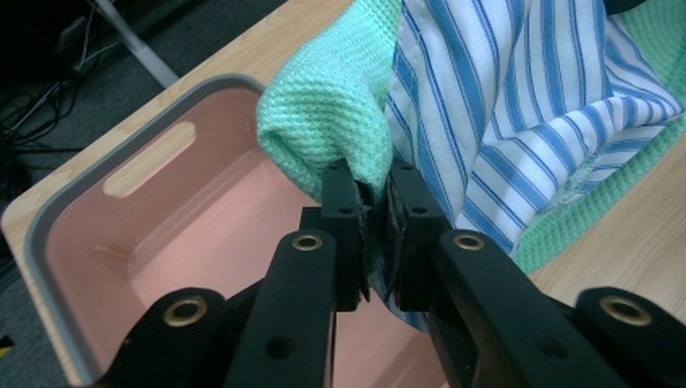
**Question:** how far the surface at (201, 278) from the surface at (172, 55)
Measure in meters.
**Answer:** around 1.526 m

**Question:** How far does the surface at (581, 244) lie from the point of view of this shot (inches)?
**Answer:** around 10.3 in

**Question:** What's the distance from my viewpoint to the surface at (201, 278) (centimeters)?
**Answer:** around 29.2 cm

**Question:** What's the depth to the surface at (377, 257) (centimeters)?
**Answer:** around 10.4 cm

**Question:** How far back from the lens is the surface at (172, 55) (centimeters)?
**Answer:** around 151.2 cm

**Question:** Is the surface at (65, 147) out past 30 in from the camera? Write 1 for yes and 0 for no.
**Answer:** 1

